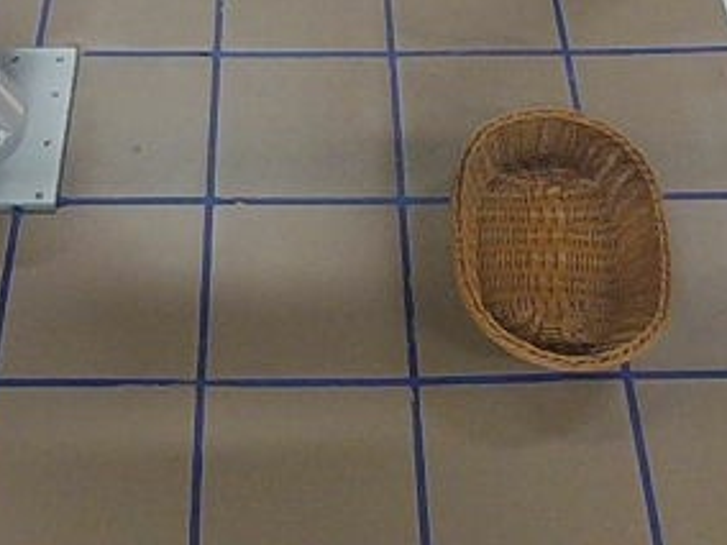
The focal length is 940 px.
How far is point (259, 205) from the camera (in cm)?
118.1
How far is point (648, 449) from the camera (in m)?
1.023
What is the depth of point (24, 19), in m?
1.337
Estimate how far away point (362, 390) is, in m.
1.058
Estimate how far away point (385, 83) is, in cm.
127.9
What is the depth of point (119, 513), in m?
0.993
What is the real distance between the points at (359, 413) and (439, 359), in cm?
11.1
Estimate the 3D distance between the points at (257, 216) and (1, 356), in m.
0.345
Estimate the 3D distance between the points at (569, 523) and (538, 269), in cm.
29.0
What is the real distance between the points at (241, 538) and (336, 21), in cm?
72.3
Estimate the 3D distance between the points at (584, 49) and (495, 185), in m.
0.276
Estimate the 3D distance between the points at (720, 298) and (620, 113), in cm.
28.1
